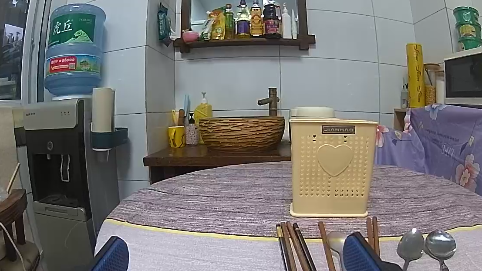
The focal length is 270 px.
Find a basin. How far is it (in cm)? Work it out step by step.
Position in the image: (221, 133)
Edge pixels: (201, 135), (282, 133)
Size in the image = √((282 − 201)² + (135 − 133)²) = 81 px
Real size ≈ 34.7 cm
Depth = focal length × real size / size in the image = 270 × 34.7 / 81 = 115.7 cm
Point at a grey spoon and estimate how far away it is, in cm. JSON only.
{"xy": [439, 245], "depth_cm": 24.8}
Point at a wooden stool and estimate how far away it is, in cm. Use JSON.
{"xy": [8, 208], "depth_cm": 37.8}
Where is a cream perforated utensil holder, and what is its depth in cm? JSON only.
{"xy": [333, 153], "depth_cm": 39.1}
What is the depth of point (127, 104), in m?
1.09
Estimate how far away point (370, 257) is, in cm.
8.4
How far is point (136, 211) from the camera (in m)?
0.45
